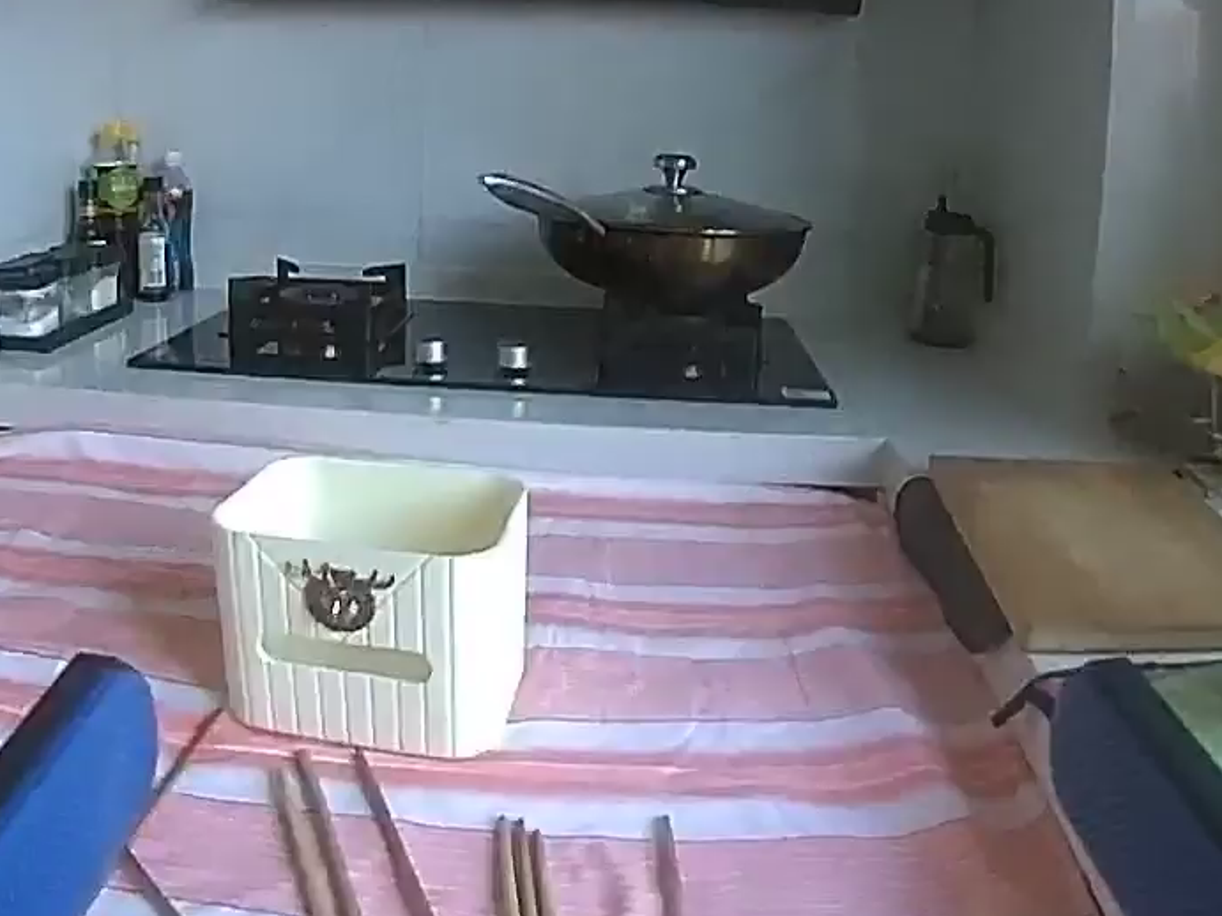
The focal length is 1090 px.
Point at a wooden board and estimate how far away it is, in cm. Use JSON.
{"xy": [1093, 556], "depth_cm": 66.5}
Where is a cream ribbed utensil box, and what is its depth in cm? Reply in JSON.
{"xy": [375, 587], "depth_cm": 54.2}
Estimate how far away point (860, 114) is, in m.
1.499
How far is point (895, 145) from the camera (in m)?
1.504
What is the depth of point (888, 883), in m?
0.460
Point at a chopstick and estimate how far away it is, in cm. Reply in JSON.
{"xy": [375, 796], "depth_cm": 51.8}
